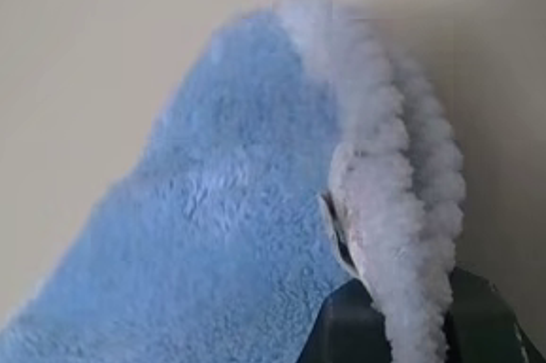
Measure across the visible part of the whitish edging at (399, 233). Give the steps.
Physical size ~ 1.2 cm
Opposite edges: (348, 248), (461, 216)
Size in pixels = sqrt((461 - 348)**2 + (248 - 216)**2) = 117 px
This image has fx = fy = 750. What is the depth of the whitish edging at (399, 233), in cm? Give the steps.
Distance from the camera = focal length * physical size / size in pixels = 750 * 1.2 / 117 = 7.7 cm
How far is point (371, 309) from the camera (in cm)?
7.2
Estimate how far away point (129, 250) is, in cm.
12.5
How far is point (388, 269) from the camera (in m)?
0.07
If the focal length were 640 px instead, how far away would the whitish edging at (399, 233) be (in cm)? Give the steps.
Distance from the camera = focal length * physical size / size in pixels = 640 * 1.2 / 117 = 6.6 cm
